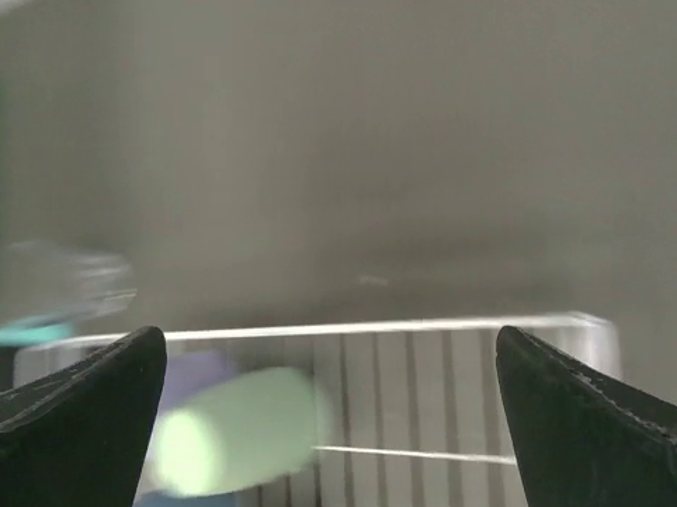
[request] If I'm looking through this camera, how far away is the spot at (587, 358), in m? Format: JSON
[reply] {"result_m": 0.360}
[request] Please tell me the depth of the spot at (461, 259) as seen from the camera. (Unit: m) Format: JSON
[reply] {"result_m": 0.407}
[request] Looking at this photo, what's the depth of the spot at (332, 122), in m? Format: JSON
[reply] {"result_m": 0.470}
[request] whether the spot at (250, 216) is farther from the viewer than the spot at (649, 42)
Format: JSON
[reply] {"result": true}
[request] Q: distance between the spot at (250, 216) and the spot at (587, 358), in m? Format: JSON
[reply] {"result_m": 0.302}
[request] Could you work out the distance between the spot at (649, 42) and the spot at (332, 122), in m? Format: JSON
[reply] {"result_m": 0.239}
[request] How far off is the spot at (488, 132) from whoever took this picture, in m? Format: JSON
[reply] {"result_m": 0.406}
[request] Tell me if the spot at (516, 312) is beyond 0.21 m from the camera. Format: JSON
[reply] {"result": true}
